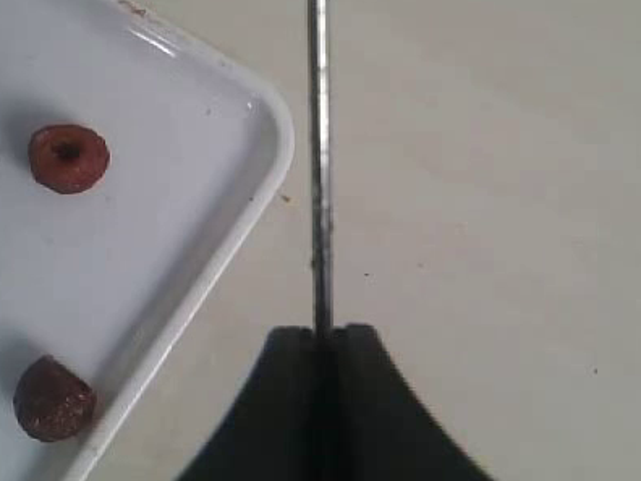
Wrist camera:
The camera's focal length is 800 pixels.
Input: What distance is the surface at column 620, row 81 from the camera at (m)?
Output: 0.322 m
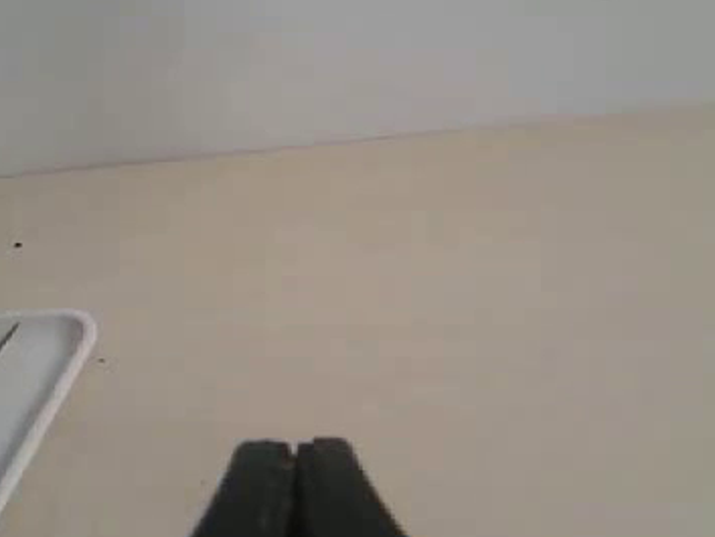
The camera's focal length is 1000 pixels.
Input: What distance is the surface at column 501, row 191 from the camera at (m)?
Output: 0.603 m
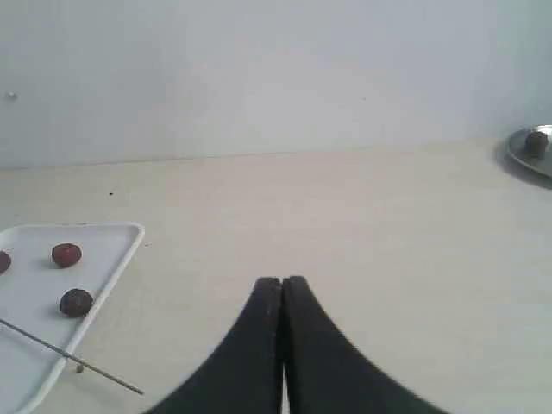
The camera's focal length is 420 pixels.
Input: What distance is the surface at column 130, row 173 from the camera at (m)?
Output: 0.661 m
